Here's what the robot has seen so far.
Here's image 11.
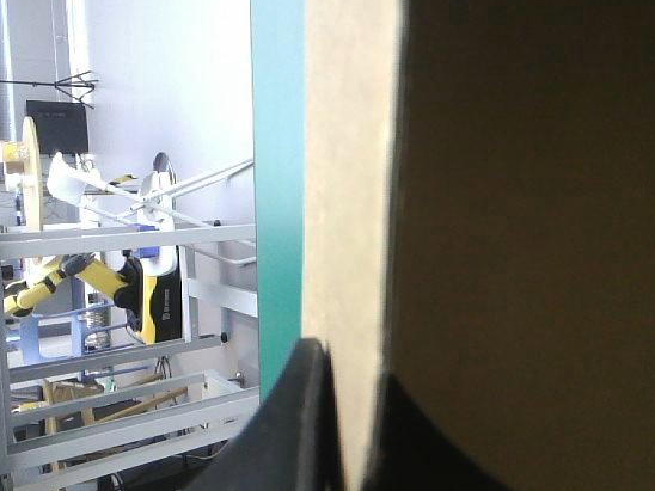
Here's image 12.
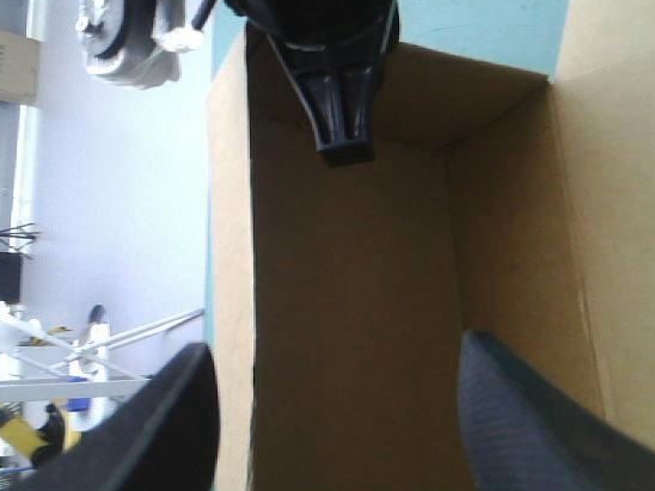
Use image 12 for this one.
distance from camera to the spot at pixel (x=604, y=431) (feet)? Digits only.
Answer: 0.3
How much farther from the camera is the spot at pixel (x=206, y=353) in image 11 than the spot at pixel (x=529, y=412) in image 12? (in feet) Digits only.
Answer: 9.7
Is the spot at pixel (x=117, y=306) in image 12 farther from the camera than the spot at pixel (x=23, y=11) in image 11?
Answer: no
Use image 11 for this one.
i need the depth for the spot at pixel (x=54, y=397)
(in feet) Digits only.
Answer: 9.1
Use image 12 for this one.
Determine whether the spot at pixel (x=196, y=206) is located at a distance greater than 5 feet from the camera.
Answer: yes
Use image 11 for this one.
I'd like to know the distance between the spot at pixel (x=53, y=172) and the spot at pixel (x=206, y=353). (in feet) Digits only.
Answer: 4.0
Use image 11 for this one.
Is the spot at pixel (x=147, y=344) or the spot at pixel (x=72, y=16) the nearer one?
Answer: spot at pixel (x=147, y=344)
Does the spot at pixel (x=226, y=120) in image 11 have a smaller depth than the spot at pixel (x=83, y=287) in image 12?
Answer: yes
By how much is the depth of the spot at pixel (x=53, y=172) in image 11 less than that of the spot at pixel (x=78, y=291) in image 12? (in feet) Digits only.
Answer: 5.5
